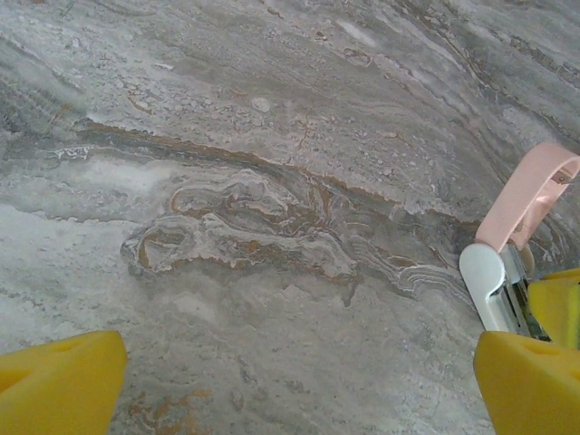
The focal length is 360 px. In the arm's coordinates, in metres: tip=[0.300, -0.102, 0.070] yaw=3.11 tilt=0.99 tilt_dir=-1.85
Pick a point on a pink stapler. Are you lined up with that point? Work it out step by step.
Pink stapler: pixel (496, 265)
Spot straight below the gripper: (249, 371)
Gap right in the image: about 0.118 m
Gap up in the image: about 0.052 m
Image right, in the arm's axes = (cos(yaw), sin(yaw)) = (cos(3.11), sin(3.11)) = (-1.000, 0.032)
Image up, in the arm's axes = (-sin(yaw), cos(yaw)) = (-0.032, -1.000)
Move = gap right * image right + gap up * image up = 0.118 * (-1.000, 0.032) + 0.052 * (-0.032, -1.000) = (-0.120, -0.048) m
Target = tip + move = (0.300, -0.102) + (-0.120, -0.048) = (0.180, -0.150) m
Length of the move = sqrt((-0.120)^2 + (-0.048)^2) = 0.129 m
Lined up (within 0.02 m)? 0.129 >= 0.02, so no
